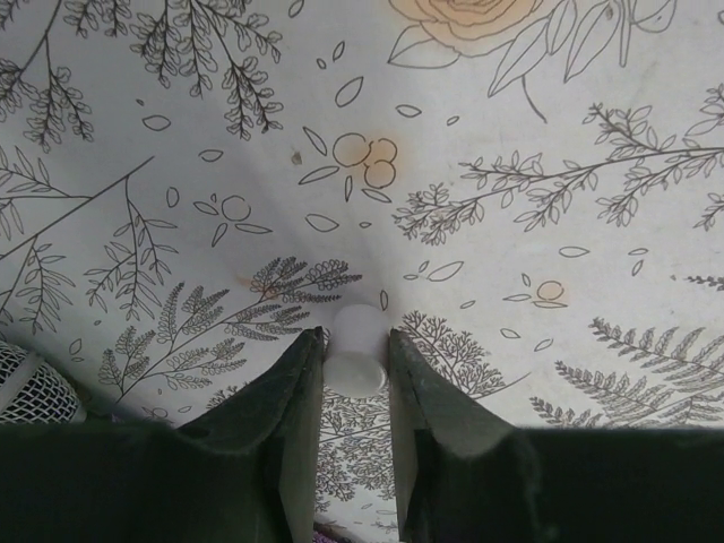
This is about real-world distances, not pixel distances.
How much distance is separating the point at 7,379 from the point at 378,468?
0.134m

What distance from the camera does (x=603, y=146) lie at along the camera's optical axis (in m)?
0.120

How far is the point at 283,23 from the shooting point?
11.0 cm

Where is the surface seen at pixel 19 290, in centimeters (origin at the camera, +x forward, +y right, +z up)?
(15.7, -11.1, -0.6)

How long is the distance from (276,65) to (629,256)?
10.8 cm

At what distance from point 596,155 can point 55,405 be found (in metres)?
0.177

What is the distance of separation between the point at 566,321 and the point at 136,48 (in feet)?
0.459

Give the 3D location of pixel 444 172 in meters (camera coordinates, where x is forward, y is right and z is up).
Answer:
(0.126, 0.021, 0.026)

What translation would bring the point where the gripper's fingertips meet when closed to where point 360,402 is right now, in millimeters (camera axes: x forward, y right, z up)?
(27, 1, -27)

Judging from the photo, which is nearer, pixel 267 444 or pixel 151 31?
pixel 267 444

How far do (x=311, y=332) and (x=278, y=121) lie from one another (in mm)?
57

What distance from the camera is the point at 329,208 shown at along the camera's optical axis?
0.440ft

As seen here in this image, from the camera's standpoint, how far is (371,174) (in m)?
0.128

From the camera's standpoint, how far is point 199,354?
0.167 m

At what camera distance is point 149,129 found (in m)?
0.125

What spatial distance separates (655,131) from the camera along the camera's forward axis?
11.7 centimetres

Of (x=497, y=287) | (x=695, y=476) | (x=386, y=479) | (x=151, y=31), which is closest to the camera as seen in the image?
(x=695, y=476)

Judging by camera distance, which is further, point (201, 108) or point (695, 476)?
point (201, 108)

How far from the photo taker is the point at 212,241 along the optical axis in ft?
0.466

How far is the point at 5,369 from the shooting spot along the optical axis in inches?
5.85

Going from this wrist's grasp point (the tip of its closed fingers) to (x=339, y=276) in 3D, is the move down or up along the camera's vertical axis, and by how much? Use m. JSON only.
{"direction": "up", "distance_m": 0.019}

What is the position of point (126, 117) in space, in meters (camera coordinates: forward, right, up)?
(0.123, -0.060, 0.039)

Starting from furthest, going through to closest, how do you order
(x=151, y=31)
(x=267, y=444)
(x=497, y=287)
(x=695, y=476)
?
1. (x=497, y=287)
2. (x=151, y=31)
3. (x=267, y=444)
4. (x=695, y=476)

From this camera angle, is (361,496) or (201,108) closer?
(201,108)

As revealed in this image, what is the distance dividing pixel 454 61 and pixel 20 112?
0.110m

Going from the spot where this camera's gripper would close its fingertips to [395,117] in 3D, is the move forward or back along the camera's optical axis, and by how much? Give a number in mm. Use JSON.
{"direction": "back", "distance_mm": 30}

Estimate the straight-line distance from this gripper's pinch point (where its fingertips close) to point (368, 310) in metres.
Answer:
0.009
